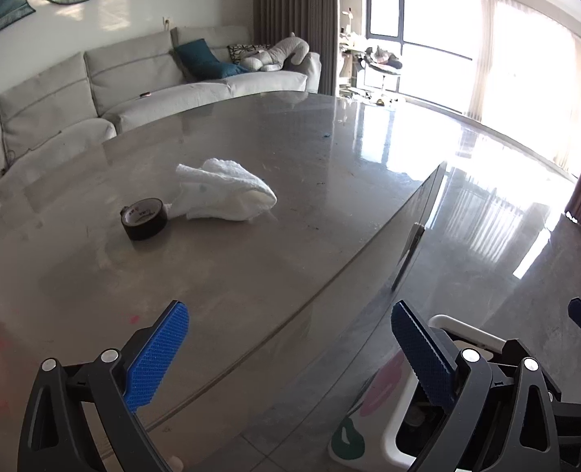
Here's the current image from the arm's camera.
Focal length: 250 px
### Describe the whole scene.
A glossy grey table fills much of a bright living room, with a small round black object and a crumpled white cloth on top. A light grey sofa with cushions stands behind it, and sunlight comes through large curtained windows onto a shiny tiled floor. Black gripper fingers with blue pads show in the foreground, and a white container sits at the lower right.

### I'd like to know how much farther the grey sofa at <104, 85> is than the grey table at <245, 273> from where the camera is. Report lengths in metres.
The grey sofa at <104, 85> is 0.916 m farther back.

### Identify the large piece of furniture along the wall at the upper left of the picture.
It is a light grey sofa with cushions on it.

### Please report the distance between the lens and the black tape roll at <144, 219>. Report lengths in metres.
That's 0.208 m.

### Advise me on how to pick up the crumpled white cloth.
Pinch a raised fold and lift.

